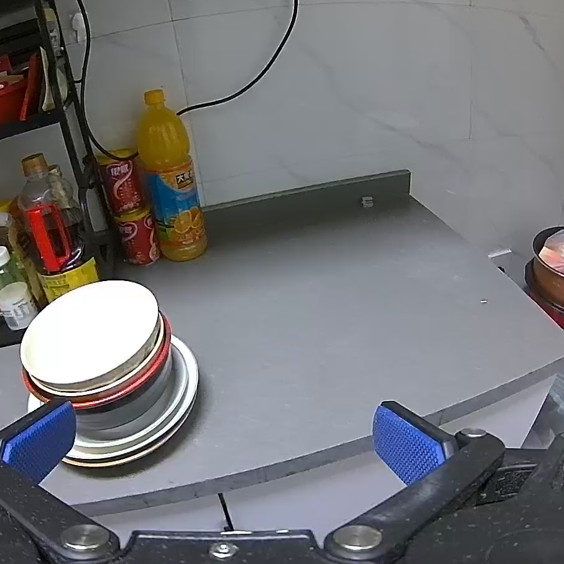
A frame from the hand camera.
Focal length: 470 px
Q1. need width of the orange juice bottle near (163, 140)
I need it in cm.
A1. 7.1 cm

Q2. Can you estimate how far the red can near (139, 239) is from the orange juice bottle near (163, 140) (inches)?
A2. 6.6 in

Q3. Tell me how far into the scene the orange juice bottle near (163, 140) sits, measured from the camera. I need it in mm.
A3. 634 mm

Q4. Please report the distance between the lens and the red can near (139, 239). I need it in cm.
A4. 72.9 cm

